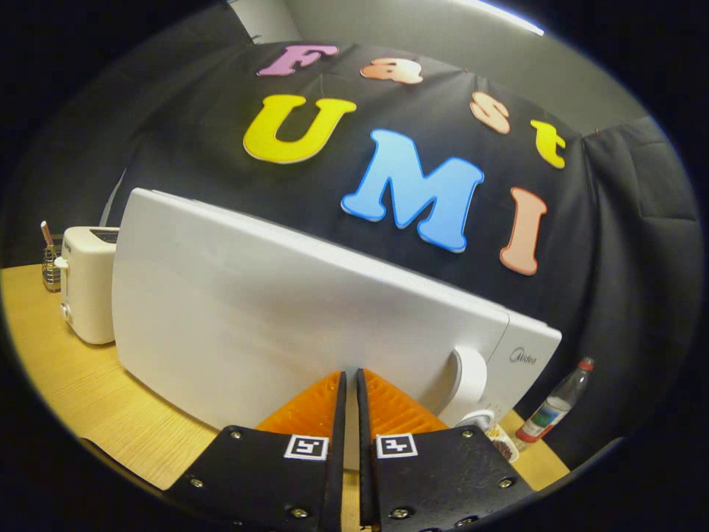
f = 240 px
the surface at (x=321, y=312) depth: 12 cm.
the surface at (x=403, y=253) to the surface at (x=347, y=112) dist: 51 cm.
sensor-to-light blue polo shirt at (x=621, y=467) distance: Not in frame.
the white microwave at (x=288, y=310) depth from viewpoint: 13 cm.
